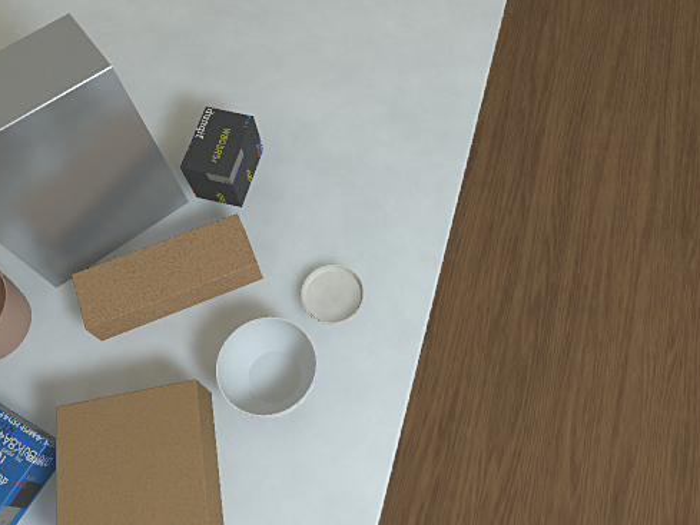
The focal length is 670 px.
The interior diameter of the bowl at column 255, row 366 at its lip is 8.4cm.
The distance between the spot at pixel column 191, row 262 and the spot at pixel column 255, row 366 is 11.4cm.
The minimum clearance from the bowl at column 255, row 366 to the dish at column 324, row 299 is 2.8cm.
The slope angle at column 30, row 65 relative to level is 0°.
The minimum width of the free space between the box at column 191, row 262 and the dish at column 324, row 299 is 4.2cm.
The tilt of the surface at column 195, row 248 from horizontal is 0°.
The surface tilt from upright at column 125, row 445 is 90°.
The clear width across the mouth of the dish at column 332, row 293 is 5.8cm.
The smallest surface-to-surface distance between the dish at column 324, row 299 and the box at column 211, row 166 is 10.8cm.
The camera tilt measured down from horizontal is 67°.
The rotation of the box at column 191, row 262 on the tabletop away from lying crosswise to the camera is 22°.
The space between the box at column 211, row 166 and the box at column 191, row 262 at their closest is 2.6cm.
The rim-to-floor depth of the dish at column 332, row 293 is 0.8cm.
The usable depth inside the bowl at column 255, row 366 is 4.1cm.
